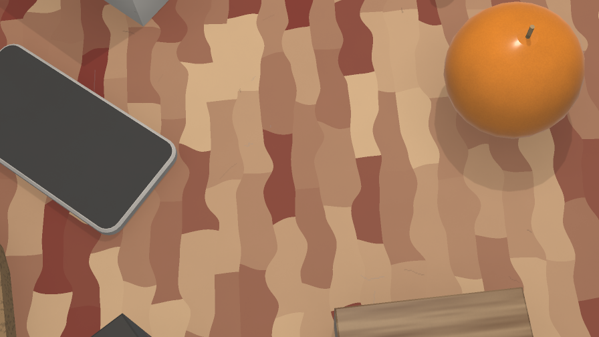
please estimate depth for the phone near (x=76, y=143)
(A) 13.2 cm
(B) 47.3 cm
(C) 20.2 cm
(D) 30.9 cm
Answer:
(B) 47.3 cm
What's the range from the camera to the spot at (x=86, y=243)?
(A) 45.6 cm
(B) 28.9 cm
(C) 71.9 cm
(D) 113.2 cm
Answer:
(A) 45.6 cm
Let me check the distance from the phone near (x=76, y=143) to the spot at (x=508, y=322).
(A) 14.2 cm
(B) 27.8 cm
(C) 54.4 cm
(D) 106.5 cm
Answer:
(B) 27.8 cm
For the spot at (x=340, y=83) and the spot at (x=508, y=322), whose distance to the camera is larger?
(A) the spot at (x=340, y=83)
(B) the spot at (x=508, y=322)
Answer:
(A) the spot at (x=340, y=83)
